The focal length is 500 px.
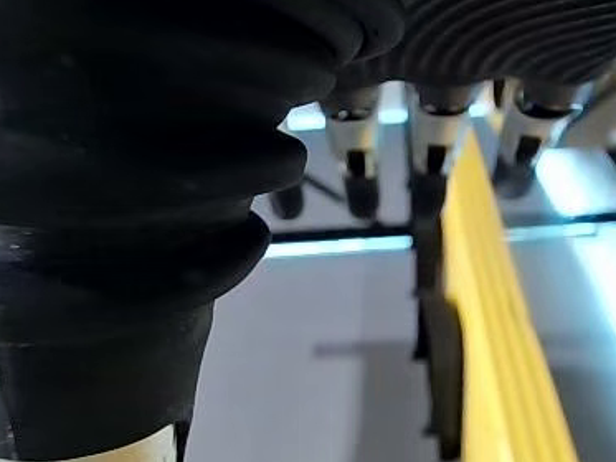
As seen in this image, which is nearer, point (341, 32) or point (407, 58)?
point (341, 32)

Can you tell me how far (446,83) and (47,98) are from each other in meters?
0.081

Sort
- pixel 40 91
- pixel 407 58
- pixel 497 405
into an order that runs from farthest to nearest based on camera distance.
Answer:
pixel 497 405 → pixel 407 58 → pixel 40 91

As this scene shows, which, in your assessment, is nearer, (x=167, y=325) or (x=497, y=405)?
(x=167, y=325)

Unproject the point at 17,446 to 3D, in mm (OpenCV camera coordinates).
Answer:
(-37, 28, 67)

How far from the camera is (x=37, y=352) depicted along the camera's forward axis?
0.062m

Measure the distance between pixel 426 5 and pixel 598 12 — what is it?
0.100ft

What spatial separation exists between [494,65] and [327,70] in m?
0.051

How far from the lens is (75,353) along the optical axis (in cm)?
6.3

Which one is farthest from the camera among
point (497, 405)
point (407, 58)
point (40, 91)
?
point (497, 405)

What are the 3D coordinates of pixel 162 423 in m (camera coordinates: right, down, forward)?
(-0.021, 0.029, 0.075)

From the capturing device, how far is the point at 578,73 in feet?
0.346

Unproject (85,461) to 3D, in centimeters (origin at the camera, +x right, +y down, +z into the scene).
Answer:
(-3.1, 3.2, 7.0)

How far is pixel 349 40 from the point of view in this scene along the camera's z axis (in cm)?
6.6

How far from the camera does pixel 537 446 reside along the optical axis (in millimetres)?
350

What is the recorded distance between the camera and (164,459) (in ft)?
0.257

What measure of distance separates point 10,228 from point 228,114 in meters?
0.026

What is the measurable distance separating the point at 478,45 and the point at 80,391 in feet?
0.285

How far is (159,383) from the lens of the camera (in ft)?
0.230

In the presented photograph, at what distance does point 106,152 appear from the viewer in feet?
0.174

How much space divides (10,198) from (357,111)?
0.336 ft

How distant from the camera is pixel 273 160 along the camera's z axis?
65 mm
